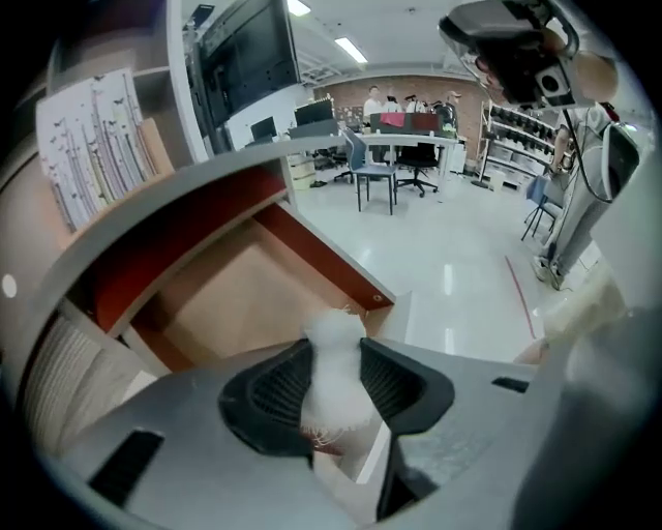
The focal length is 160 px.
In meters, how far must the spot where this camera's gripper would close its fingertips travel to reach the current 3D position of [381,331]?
0.093

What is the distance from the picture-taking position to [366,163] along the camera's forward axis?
7.276 feet

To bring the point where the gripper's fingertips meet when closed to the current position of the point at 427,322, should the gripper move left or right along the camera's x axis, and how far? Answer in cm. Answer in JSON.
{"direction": "right", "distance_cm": 49.7}

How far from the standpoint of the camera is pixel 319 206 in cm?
197.7

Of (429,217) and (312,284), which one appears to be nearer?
(312,284)

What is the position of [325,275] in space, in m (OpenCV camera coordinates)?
(-0.011, 0.017, 0.226)

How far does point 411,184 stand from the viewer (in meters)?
2.262

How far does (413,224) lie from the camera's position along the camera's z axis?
4.584 ft

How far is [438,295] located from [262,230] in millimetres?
986

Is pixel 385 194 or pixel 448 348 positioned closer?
pixel 448 348

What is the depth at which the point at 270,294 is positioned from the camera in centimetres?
18.5

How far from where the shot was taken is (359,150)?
132.2 centimetres

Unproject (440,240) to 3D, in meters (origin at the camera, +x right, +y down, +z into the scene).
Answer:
(0.918, -0.202, 1.173)

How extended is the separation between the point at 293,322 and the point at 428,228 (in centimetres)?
154.0

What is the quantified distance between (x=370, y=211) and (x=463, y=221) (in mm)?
1036

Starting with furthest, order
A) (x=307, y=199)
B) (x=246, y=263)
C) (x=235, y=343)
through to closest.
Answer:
(x=307, y=199) → (x=246, y=263) → (x=235, y=343)

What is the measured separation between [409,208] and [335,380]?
6.352 feet

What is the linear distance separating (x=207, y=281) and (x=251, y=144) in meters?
3.298

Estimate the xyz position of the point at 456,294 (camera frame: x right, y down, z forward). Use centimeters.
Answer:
(75.7, 18.5, 79.8)

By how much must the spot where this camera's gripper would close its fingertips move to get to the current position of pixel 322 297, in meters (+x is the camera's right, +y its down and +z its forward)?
(-0.023, -0.006, 0.109)

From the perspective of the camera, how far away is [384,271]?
1.026 metres

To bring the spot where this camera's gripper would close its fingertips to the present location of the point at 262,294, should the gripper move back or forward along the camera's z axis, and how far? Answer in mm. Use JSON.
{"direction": "forward", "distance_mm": 70}

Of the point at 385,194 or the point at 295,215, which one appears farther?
the point at 385,194

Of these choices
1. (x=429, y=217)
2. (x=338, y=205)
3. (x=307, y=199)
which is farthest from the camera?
(x=307, y=199)

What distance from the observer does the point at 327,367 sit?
0.093 metres

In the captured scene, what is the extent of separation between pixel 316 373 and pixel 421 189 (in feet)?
7.848

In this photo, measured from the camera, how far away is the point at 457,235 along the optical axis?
3.898ft
